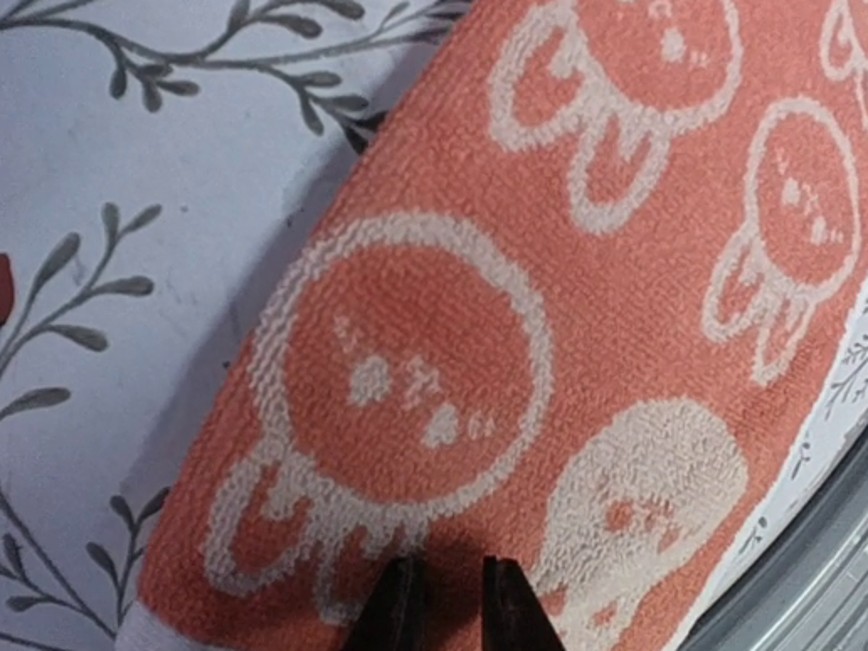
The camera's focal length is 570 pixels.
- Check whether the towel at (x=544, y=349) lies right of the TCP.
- Yes
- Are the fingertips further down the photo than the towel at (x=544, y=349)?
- Yes.
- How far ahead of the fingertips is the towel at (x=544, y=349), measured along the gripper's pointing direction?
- Something like 18 mm.
